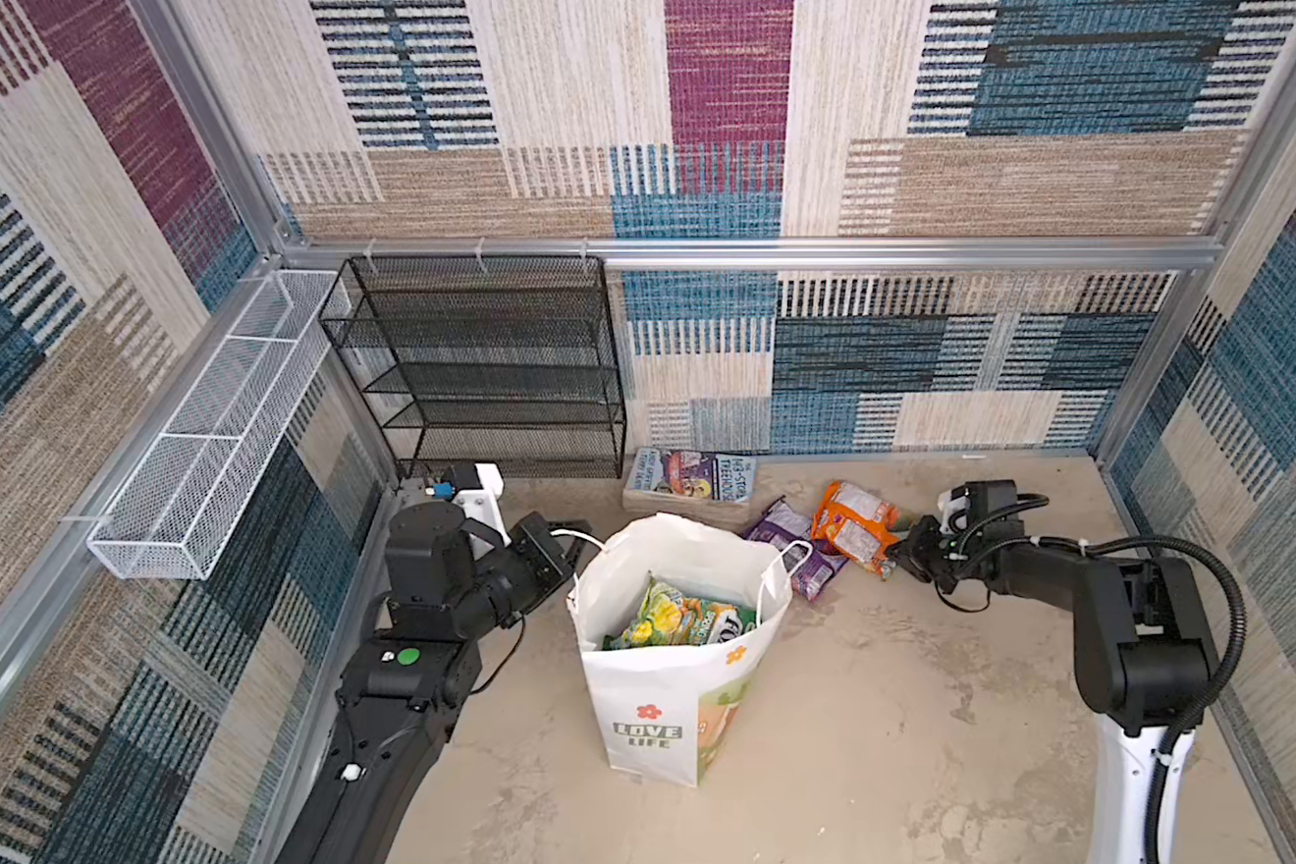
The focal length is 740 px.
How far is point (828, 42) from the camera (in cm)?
79.9
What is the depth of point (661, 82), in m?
0.829
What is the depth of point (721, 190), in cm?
93.1
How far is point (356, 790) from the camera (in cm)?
46.8
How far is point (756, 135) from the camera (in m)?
0.879
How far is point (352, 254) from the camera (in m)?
0.938
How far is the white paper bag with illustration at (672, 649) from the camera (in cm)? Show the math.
Edge pixels: (641, 771), (704, 527)
Real size ≈ 29.0 cm
Size in pixels = √((704 - 641)² + (771 - 527)²) = 252 px
Depth = focal length · real size / size in pixels = 740 · 29.0 / 252 = 85.2 cm
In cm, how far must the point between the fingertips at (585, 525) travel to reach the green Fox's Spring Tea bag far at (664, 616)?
15.0
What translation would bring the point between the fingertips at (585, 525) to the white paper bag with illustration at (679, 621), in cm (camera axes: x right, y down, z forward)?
9.2, 10.9, 8.6
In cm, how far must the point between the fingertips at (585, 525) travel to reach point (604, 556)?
4.4
